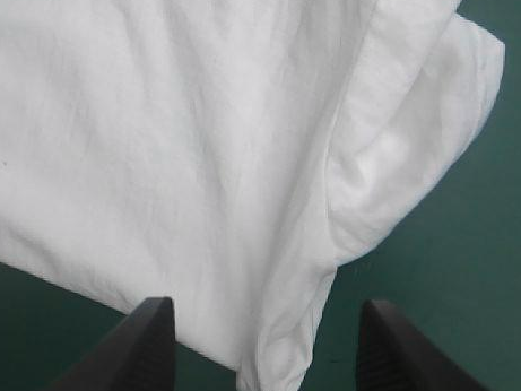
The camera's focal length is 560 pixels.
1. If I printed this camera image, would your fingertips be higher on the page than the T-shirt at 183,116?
no
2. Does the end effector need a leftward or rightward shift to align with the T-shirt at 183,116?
left
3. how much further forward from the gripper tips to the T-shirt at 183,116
about 7.1 inches
